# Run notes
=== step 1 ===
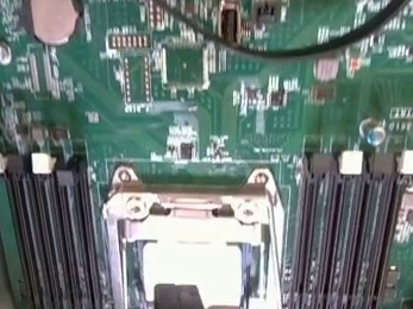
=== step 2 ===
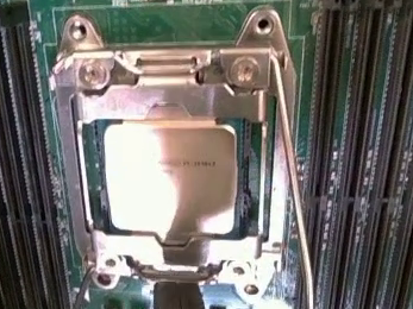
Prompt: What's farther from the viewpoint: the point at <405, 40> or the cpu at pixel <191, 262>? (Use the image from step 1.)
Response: cpu at pixel <191, 262>

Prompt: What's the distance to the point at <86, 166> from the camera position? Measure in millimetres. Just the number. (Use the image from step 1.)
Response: 197

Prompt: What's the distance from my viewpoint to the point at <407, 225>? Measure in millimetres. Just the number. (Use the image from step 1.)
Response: 203

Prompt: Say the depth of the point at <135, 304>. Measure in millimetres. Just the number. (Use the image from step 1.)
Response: 220

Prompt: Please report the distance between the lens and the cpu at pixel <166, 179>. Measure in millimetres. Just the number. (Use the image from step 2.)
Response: 155

